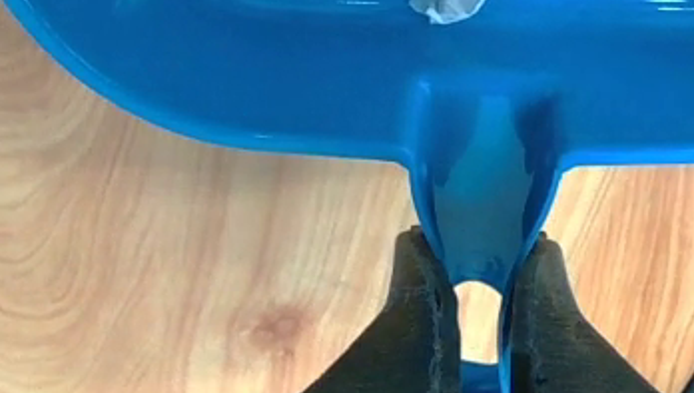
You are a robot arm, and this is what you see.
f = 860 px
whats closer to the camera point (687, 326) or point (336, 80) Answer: point (336, 80)
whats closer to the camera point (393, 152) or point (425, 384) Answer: point (425, 384)
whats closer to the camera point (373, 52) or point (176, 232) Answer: point (373, 52)
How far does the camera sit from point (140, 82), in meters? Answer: 0.113
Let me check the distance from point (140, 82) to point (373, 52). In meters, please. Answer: 0.031
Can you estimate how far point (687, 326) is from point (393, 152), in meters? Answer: 0.134
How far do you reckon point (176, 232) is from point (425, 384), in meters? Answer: 0.095
